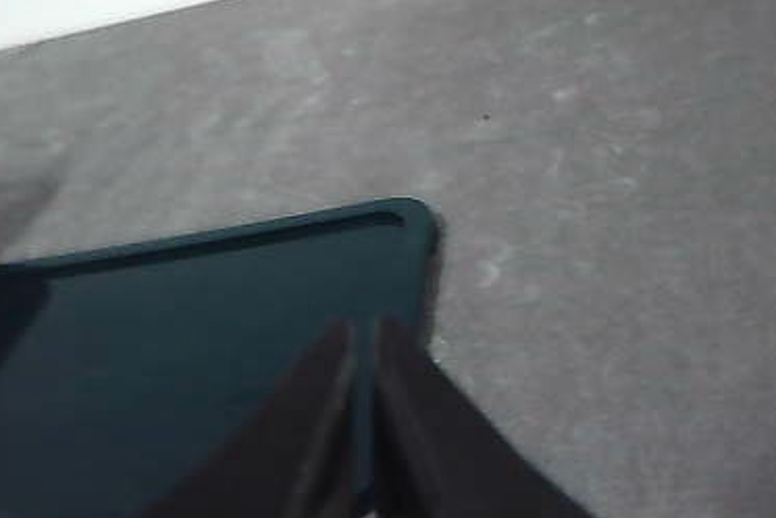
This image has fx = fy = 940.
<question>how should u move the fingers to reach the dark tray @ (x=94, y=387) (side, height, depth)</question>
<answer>For the jaws to reach the dark tray @ (x=94, y=387), they need to travel 10.4 cm to the left, 16.0 cm down and 20.5 cm forward.</answer>
